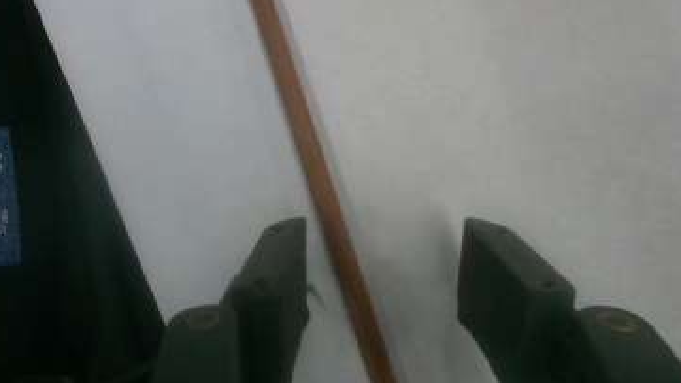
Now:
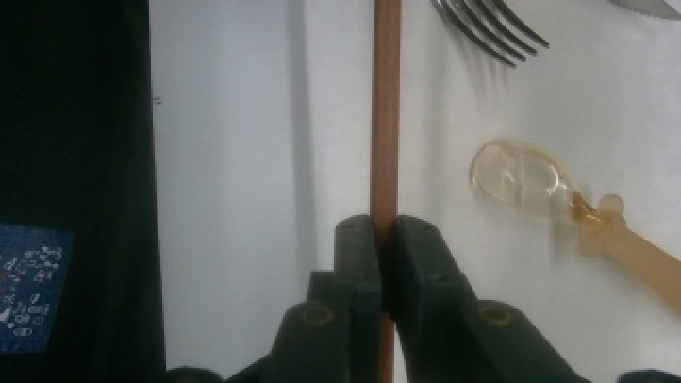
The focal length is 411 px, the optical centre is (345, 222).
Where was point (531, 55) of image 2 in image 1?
out of view
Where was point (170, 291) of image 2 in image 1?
[93, 121]
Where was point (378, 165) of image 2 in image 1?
moved
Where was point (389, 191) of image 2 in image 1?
moved
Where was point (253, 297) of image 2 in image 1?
[188, 94]
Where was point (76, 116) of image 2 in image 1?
out of view
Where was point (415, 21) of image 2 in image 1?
out of view
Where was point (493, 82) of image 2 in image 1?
out of view
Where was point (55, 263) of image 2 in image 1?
out of view
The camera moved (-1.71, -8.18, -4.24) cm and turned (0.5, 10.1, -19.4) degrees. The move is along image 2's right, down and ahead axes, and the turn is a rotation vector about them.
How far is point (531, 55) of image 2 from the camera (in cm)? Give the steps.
Same point in image 1: out of view, so can't triangulate
Depth by eye ≈ 16.4 cm
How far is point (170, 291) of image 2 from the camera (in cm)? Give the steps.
Same point in image 1: (93, 121)
Lens distortion: small
Without the rotation = (93, 121) rotated by (-0.5, -10.1, 19.4) degrees = (39, 11)
Shift in y = 11 - 291 = -280 px
Pixels from centre = 11 - 222 = -211 px
Depth = (focal length · move down - pixels from centre · move ahead) / shift = (411 · (-8.18) - (-211) · (-4.24)) / (-280) = (-3361.98 - 894.64) / (-280) = -4256.62 / (-280) = 15.2 cm
